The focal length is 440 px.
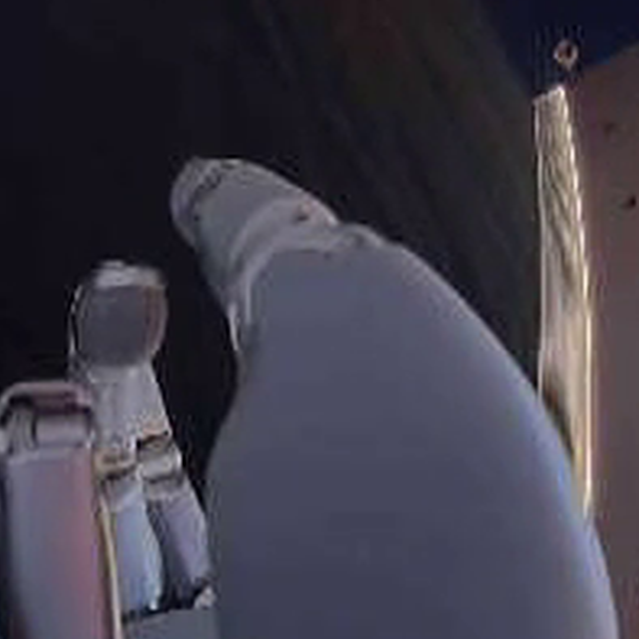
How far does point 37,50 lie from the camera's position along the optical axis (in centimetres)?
21.8

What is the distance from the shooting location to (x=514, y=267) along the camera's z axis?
192.9 cm

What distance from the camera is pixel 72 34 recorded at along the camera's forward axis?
0.784 ft

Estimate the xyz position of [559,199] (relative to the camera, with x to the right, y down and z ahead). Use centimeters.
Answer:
(142.7, -56.7, 240.1)

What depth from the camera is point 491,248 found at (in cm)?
167.2

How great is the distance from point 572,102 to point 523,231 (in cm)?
115.0

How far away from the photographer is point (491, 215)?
5.599ft

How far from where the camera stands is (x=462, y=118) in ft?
5.080

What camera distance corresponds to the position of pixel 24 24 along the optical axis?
21.0cm

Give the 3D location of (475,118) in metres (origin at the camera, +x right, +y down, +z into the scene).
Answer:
(0.637, -0.640, 1.667)

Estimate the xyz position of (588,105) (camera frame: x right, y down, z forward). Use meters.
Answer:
(1.778, -1.104, 2.506)

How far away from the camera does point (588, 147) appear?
240.6 cm

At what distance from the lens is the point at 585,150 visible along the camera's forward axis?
7.923ft
